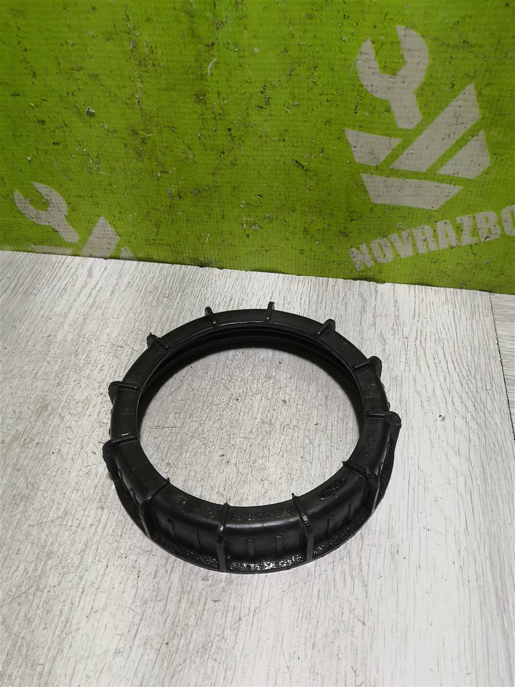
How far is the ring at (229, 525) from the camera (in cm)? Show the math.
Opposite edges: (102, 445), (395, 445)
True span ≈ 15.7 cm
Span in pixels = 395 - 102 = 293 px
Focal length ≈ 540 px
Depth = focal length × true span / span in pixels = 540 × 15.7 / 293 = 28.9 cm
